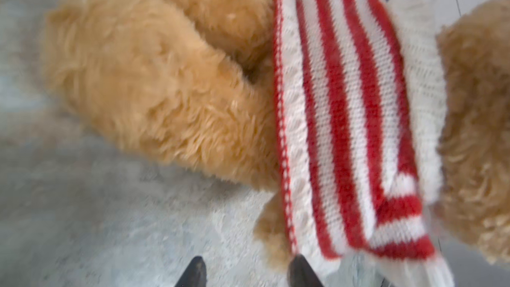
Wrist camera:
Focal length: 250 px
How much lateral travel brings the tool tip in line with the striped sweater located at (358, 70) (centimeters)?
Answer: right by 4.7 centimeters
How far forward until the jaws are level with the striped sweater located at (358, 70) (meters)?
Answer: 0.038 meters
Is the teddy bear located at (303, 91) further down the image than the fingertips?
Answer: no
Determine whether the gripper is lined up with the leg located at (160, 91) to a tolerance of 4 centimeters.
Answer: no
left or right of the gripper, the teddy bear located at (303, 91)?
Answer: right
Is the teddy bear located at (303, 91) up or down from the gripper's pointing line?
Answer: up
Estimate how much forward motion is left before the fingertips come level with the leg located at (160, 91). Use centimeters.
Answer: 3.0 centimeters
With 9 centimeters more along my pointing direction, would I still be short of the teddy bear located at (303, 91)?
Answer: no
